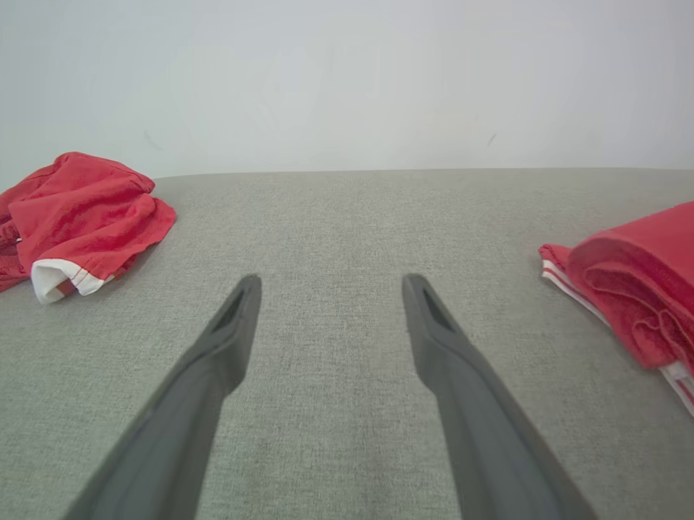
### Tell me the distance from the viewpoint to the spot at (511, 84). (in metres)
0.57 m.

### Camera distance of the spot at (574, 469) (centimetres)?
17 cm.

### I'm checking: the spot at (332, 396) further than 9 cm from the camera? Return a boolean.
True

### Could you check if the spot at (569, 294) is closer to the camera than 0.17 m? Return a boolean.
False

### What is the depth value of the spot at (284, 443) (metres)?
0.17 m.

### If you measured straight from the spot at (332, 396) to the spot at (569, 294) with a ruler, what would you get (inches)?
7 in.

